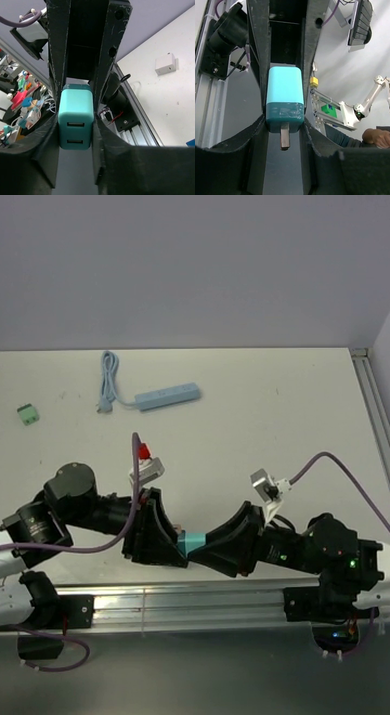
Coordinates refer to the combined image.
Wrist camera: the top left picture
How about the small white block seen at 165,63, does it exceed 200 mm across? Return a boolean.
false
Checking: how far is the small white block seen at 165,63 from my camera right now? Reply in plain English.
493 mm from the camera.
